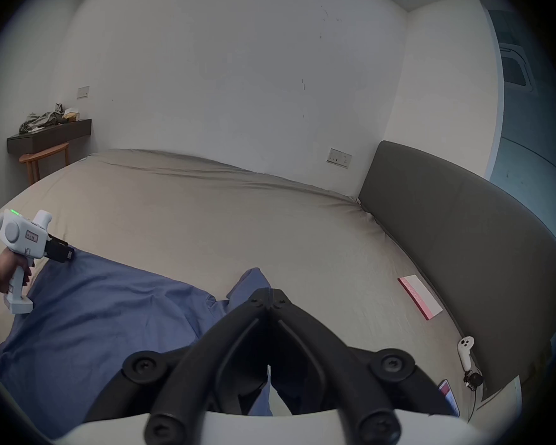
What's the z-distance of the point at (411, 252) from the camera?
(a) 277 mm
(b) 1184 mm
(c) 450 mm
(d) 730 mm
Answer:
d
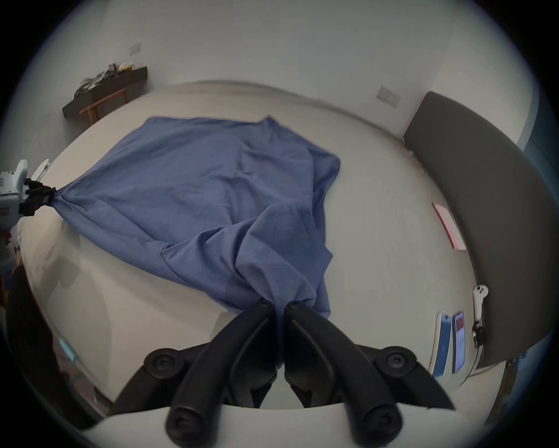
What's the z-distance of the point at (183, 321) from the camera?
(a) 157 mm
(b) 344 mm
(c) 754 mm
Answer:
a
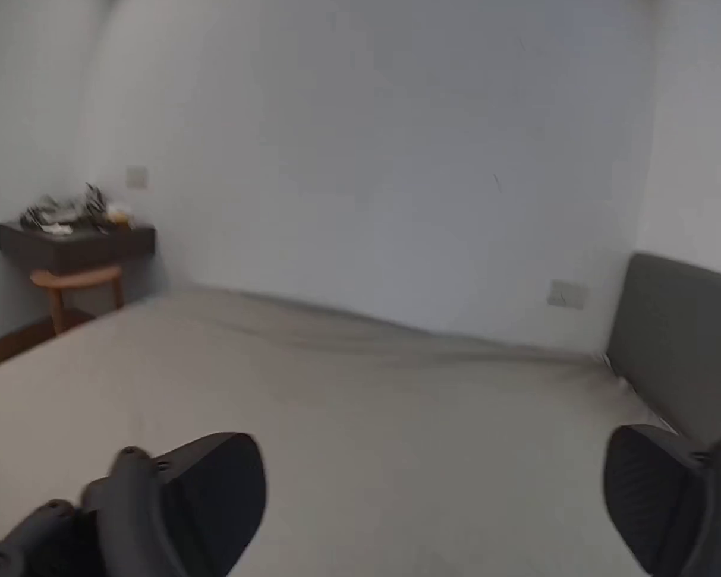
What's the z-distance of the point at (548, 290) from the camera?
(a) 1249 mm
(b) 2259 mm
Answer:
a
